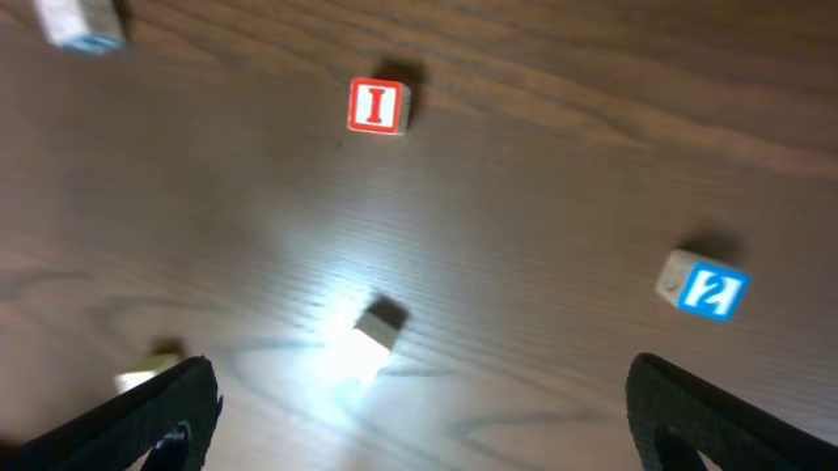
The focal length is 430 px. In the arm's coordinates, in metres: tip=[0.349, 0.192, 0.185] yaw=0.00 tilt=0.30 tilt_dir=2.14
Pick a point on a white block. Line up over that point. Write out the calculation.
White block: pixel (83, 28)
Going straight down, the gripper lands at: (465, 235)
Offset right in the image ≈ -0.242 m
Offset up in the image ≈ 0.132 m
Image right, in the arm's axes = (cos(yaw), sin(yaw)) = (cos(0.00), sin(0.00)) = (1.000, 0.000)
Image up, in the arm's axes = (-sin(yaw), cos(yaw)) = (0.000, 1.000)
Move = offset right × image right + offset up × image up = -0.242 × (1.000, 0.000) + 0.132 × (0.000, 1.000) = (-0.242, 0.132) m
Target = tip + move = (0.349, 0.192) + (-0.242, 0.132) = (0.107, 0.324) m
Distance to move = √((-0.242)² + 0.132²) = 0.276 m
Lined up to begin with (within 0.02 m)? 0.276 ≥ 0.02, so no
